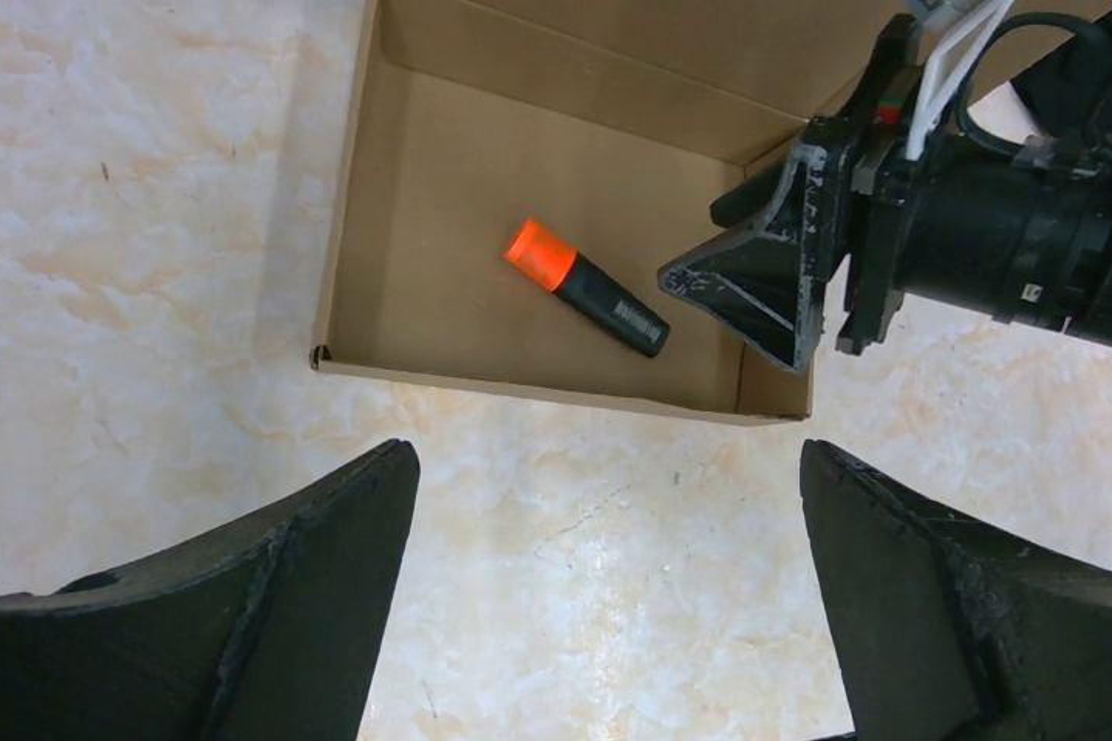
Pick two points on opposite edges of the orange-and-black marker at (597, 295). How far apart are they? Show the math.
True size: about 10.3 cm
Endpoints: (515, 236), (663, 343)
Apparent size = sqrt((663 - 515)^2 + (343 - 236)^2) = 183 px
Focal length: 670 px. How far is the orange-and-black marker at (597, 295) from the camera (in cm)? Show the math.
Depth = focal length * true size / apparent size = 670 * 10.3 / 183 = 37.7 cm
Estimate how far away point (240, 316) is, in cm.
32.4
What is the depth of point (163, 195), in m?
0.319
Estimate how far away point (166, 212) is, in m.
0.319
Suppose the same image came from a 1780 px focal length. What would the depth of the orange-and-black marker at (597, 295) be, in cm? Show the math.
Depth = focal length * true size / apparent size = 1780 * 10.3 / 183 = 100.2 cm
